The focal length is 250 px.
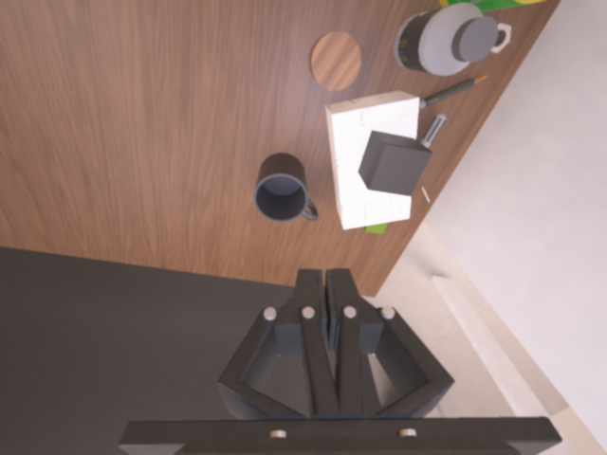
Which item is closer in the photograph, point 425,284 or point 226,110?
point 226,110

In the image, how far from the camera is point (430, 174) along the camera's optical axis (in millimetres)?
404

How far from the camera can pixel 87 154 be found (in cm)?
35.9

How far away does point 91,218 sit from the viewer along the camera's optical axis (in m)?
0.420

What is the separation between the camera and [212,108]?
333mm

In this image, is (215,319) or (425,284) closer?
(215,319)

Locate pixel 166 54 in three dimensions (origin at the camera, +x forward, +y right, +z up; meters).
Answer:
(0.298, -0.162, 0.204)

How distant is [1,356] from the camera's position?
0.486 meters

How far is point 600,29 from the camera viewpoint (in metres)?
0.548

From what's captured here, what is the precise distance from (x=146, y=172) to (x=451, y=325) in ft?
8.348

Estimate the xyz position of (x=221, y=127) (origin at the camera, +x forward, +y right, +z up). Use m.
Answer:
(0.348, -0.113, 0.138)

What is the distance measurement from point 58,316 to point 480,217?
44.42 inches

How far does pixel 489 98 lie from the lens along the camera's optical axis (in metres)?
0.342

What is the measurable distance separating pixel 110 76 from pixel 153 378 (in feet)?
1.788

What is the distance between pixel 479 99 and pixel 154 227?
21.13 inches

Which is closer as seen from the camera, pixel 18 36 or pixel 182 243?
pixel 18 36

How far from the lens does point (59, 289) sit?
61.9cm
